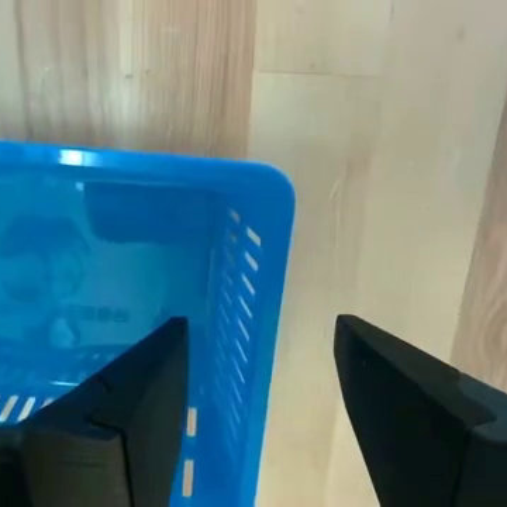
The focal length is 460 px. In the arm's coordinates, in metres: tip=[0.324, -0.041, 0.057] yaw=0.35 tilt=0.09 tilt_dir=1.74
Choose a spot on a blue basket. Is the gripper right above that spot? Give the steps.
Blue basket: pixel (19, 282)
Going straight down, the gripper lands at: (259, 327)
Gap right in the picture ~ -0.085 m
Gap up in the picture ~ -0.006 m (as if seen from straight overhead; perspective puts the point's pixel above the landing spot)
Picture right, in the arm's axes = (cos(yaw), sin(yaw)) = (cos(0.35), sin(0.35)) = (0.939, 0.343)
Picture up, in the arm's axes = (-sin(yaw), cos(yaw)) = (-0.343, 0.939)
Move = gap right * picture right + gap up * picture up = -0.085 * (0.939, 0.343) + (-0.006) * (-0.343, 0.939) = (-0.078, -0.035) m
Goal = tip + move = (0.324, -0.041) + (-0.078, -0.035) = (0.246, -0.076) m
Length of the move = sqrt((-0.078)**2 + (-0.035)**2) = 0.085 m
Lined up (within 0.02 m)? 0.085 >= 0.02, so no
